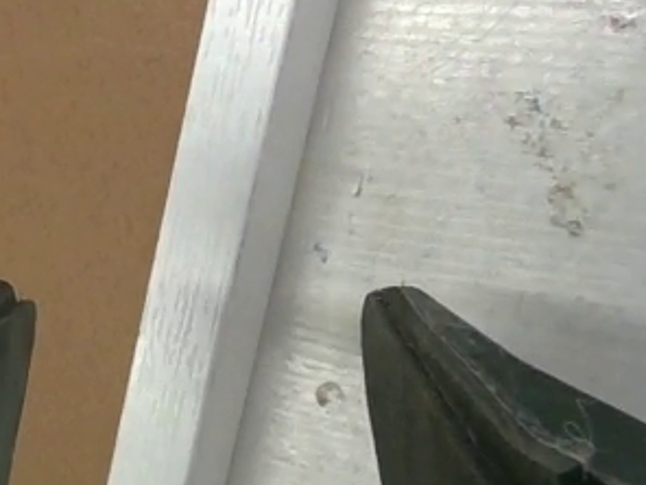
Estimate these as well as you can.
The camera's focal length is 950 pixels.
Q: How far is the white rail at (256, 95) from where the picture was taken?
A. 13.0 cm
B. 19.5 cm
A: B. 19.5 cm
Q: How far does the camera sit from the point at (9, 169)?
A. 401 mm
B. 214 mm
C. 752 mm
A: B. 214 mm
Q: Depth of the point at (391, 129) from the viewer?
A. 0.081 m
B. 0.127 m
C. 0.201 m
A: C. 0.201 m
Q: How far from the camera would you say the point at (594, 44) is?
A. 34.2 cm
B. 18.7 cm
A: B. 18.7 cm
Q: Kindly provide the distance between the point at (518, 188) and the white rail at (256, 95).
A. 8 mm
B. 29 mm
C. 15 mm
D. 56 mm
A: D. 56 mm
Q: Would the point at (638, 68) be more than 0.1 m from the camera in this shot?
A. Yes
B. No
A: A. Yes
